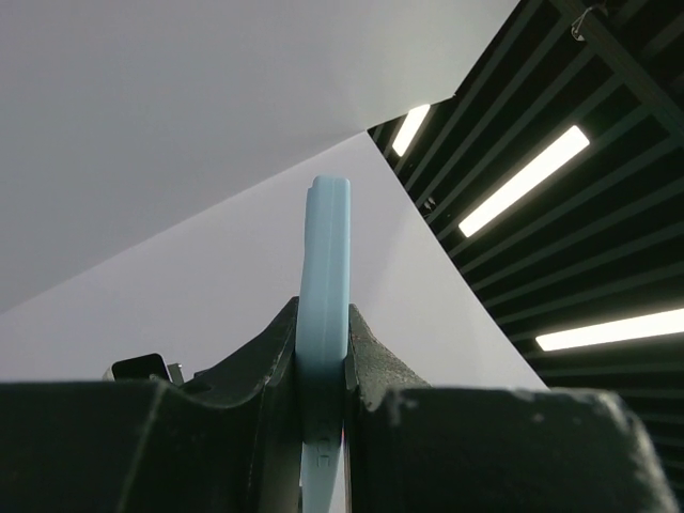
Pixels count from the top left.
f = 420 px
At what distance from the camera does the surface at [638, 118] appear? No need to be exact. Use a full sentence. The surface at [638, 118] appears at a camera distance of 1.6 meters.
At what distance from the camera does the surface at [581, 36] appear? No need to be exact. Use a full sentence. The surface at [581, 36] appears at a camera distance of 1.6 meters.
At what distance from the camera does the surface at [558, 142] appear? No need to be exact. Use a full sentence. The surface at [558, 142] appears at a camera distance of 1.9 meters.
